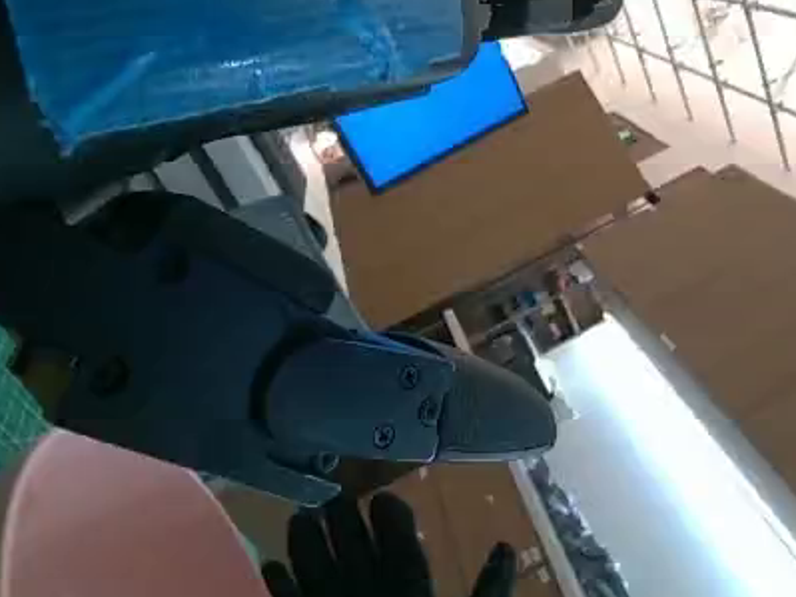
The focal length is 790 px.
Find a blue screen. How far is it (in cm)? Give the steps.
Pixel: (435, 116)
Edge pixels: (354, 157), (514, 76)
Size in pixels = √((514 - 354)² + (157 - 76)²) = 179 px
Physical size ≈ 34.5 cm
Depth = focal length × physical size / size in pixels = 790 × 34.5 / 179 = 152.3 cm
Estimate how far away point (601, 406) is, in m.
3.299
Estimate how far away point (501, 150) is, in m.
4.401
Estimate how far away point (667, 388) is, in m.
3.096
